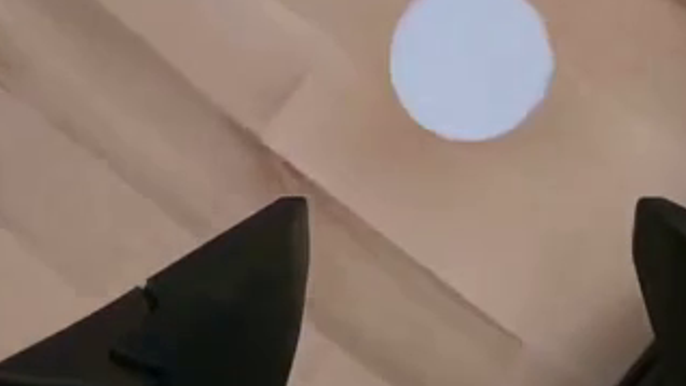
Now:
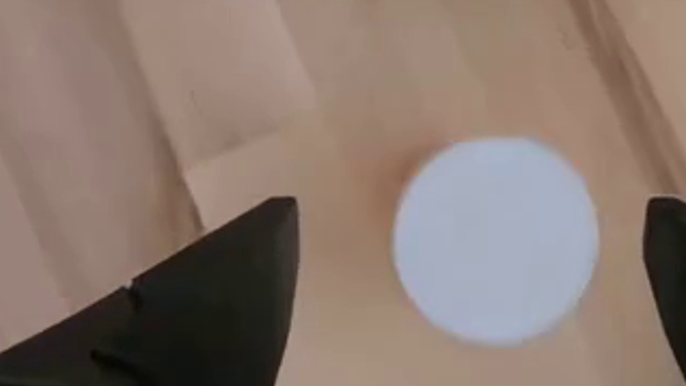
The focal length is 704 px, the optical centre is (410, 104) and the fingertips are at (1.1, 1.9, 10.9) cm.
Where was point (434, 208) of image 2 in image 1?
[412, 59]
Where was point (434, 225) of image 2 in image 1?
[424, 70]
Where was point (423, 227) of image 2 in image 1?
[417, 74]
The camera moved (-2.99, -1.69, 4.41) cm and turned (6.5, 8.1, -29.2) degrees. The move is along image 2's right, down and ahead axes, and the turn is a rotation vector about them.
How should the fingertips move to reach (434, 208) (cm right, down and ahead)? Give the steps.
Match in image 1: (412, 59)
Lens distortion: small
Without the rotation = (412, 59) rotated by (-6.5, -8.1, 29.2) degrees = (318, 117)
Parallax in x = 318 - 434 = -116 px
Pixels from centre = 318 - 410 = -92 px
Depth = (focal length · move right - pixels from centre · move ahead) / parallax = (704 · (-2.99) - (-92) · 4.41) / (-116) = (-2104.96 - (-405.72)) / (-116) = -1699.24 / (-116) = 14.6 cm
Right of the camera = (x - centre x) · depth / focal length = (434 - 410) · 14.6 / 704 = 0.5 cm
Down from the camera = (y - centre y) · depth / focal length = (208 - 104) · 14.6 / 704 = 2.2 cm
From the fingertips = (right, down, depth) - fingertips = (0.5, 2.2, 14.6) - (1.1, 1.9, 10.9) = (-0.6, 0.3, 3.7) cm
Between the fingers? no
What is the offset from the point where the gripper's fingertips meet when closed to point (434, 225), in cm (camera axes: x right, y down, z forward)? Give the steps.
Match in image 1: (424, 70)
Lens distortion: small
Without the rotation = (424, 70) rotated by (-6.5, -8.1, 29.2) degrees = (323, 133)
Parallax in x = 323 - 434 = -111 px
Pixels from centre = 323 - 410 = -87 px
Depth = (focal length · move right - pixels from centre · move ahead) / parallax = (704 · (-2.99) - (-87) · 4.41) / (-111) = (-2104.96 - (-383.67)) / (-111) = -1721.29 / (-111) = 15.5 cm
Right of the camera = (x - centre x) · depth / focal length = (434 - 410) · 15.5 / 704 = 0.5 cm
Down from the camera = (y - centre y) · depth / focal length = (225 - 104) · 15.5 / 704 = 2.7 cm
From the fingertips = (right, down, depth) - fingertips = (0.5, 2.7, 15.5) - (1.1, 1.9, 10.9) = (-0.6, 0.8, 4.6) cm
Between the fingers? no
